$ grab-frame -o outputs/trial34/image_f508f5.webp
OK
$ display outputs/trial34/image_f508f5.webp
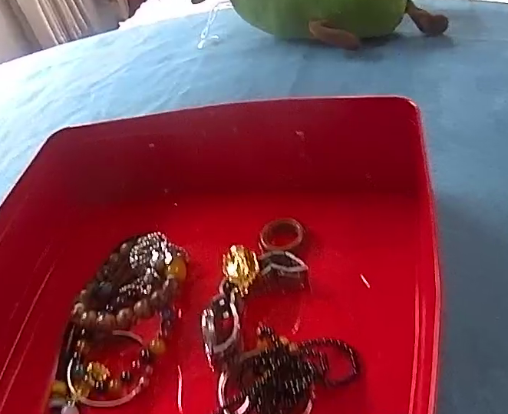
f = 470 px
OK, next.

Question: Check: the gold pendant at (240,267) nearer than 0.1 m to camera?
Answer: No.

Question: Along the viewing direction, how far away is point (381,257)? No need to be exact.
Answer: ~0.26 m.

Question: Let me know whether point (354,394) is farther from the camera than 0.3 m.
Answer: No.

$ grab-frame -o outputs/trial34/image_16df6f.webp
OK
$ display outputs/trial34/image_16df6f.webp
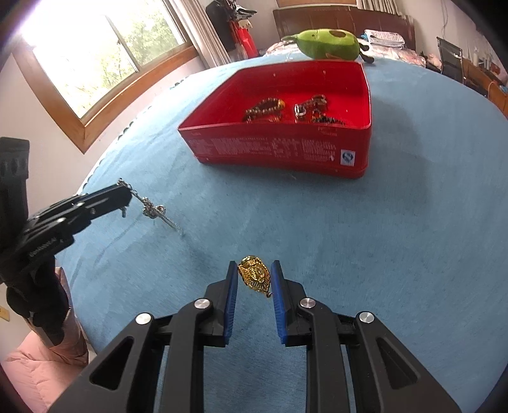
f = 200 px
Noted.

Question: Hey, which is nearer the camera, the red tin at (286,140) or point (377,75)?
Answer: The red tin at (286,140).

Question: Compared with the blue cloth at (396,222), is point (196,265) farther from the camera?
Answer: Yes.

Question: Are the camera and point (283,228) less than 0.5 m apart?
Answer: Yes.

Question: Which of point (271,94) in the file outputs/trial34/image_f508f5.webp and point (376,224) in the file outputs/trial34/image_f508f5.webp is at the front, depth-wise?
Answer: Point (376,224) in the file outputs/trial34/image_f508f5.webp.

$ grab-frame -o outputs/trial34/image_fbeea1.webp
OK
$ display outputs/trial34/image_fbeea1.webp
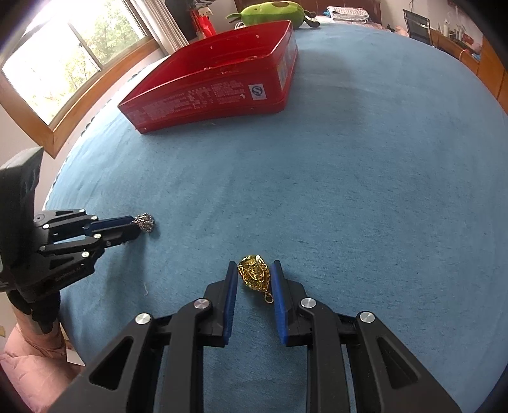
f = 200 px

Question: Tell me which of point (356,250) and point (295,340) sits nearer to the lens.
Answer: Point (295,340).

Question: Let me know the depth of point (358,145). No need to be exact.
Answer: ~0.15 m.

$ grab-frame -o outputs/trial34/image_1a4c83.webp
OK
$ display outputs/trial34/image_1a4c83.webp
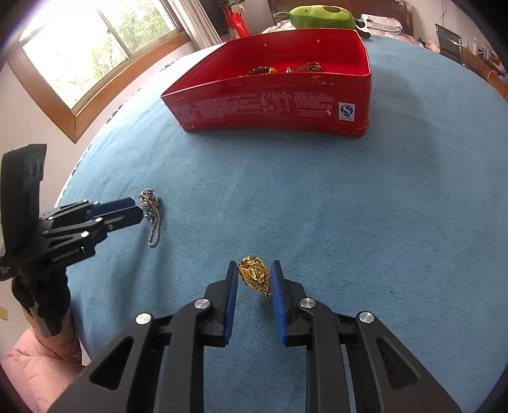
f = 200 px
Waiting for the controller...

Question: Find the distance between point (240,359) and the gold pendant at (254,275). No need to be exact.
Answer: ~0.07 m.

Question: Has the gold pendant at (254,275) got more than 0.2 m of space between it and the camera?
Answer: No.

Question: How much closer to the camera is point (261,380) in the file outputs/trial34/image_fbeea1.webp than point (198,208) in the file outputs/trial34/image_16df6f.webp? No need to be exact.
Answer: 0.14 m.

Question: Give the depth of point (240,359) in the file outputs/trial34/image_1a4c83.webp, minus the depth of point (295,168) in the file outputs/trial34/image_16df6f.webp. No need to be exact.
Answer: -0.11 m.

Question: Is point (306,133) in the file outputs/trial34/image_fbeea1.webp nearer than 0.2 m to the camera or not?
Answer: Yes.

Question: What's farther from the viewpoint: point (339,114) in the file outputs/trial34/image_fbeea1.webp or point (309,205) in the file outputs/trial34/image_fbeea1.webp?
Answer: Point (339,114) in the file outputs/trial34/image_fbeea1.webp.

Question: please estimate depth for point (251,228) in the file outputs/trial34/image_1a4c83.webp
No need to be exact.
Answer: ~0.16 m.

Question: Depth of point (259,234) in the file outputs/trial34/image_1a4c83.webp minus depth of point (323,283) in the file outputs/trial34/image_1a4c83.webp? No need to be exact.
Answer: ~0.03 m.

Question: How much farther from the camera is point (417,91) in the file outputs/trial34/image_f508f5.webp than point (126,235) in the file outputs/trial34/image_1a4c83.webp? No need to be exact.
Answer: 0.17 m.

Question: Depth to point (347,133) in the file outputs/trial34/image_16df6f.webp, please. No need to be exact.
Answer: ~0.15 m.

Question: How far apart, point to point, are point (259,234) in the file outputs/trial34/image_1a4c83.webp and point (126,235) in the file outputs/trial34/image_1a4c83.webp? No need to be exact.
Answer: ~0.17 m.

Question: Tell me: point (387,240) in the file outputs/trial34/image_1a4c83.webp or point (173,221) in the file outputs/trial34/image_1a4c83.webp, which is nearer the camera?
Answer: Point (387,240) in the file outputs/trial34/image_1a4c83.webp.

